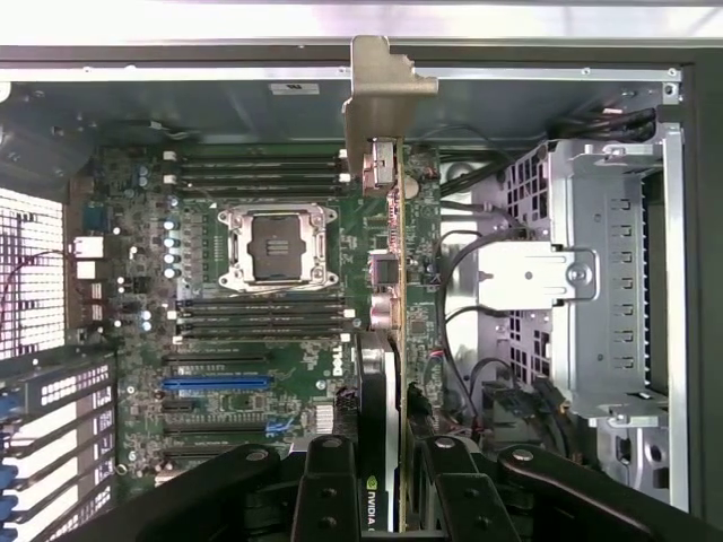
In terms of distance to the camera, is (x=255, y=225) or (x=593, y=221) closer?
(x=593, y=221)

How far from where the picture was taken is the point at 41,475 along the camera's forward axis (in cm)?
29.0

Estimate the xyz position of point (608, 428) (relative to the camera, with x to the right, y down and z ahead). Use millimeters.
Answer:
(178, 110, 317)

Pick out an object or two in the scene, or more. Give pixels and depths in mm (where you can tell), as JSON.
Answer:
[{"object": "motherboard", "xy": [136, 350], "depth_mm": 385}, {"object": "metal drive cage", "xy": [609, 282], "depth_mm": 317}, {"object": "processor socket", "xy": [275, 245], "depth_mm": 386}, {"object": "gpu", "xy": [385, 282]}]

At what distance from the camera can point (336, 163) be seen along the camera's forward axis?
1.263ft

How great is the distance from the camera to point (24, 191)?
0.300 meters

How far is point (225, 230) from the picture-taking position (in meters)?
0.386

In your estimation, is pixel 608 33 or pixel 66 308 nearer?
pixel 66 308

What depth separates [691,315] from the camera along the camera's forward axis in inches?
9.81

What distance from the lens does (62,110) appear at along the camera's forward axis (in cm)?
29.4

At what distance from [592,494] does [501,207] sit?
35.6 centimetres

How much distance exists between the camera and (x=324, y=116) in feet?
1.075

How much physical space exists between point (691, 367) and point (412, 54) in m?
0.236

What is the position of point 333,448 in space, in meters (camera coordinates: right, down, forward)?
(-0.006, 0.041, 0.105)

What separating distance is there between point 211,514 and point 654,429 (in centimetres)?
29.1

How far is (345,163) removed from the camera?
385 millimetres

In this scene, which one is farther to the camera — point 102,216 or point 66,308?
point 102,216

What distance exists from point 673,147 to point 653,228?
8.1 centimetres
